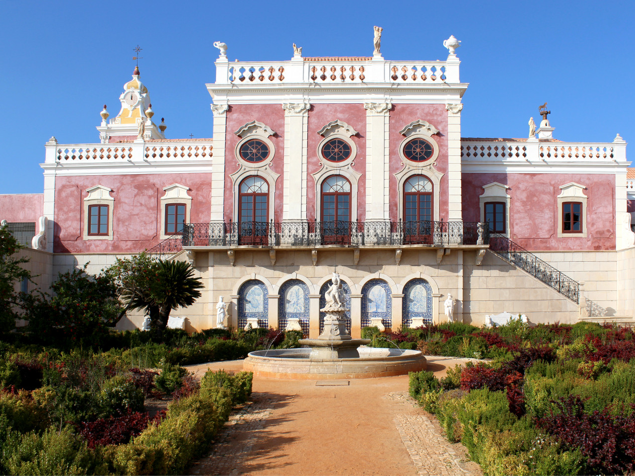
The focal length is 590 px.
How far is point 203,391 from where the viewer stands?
10446 millimetres

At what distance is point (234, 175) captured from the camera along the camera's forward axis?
2566cm

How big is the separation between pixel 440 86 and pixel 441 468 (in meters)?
20.4

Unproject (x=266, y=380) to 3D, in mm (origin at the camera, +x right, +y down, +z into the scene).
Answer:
(-1265, 3538, 14618)

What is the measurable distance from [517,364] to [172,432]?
7.08 m

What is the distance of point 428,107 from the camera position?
2564 cm

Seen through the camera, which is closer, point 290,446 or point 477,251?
point 290,446

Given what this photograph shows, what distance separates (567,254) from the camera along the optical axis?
26.7m

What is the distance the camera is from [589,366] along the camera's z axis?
11.4 meters

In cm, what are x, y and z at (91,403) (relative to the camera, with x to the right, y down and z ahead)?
(-351, 257, 912)

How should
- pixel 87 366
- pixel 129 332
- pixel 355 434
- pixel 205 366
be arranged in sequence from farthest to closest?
pixel 129 332 > pixel 205 366 > pixel 87 366 > pixel 355 434

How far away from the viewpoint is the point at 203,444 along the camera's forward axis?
8313 mm

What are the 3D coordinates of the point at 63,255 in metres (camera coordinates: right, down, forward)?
(-11.83, 0.83, 27.35)

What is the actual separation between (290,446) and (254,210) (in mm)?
17702

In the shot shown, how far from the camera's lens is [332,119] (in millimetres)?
25672

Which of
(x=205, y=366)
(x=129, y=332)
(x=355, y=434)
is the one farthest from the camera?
(x=129, y=332)

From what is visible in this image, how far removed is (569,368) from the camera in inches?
447

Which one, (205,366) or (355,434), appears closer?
(355,434)

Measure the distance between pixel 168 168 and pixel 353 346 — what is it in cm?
1545

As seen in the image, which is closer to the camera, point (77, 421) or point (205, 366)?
point (77, 421)

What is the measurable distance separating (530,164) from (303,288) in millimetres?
12021

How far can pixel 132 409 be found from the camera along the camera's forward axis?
9.41 metres

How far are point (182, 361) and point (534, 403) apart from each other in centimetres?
1051
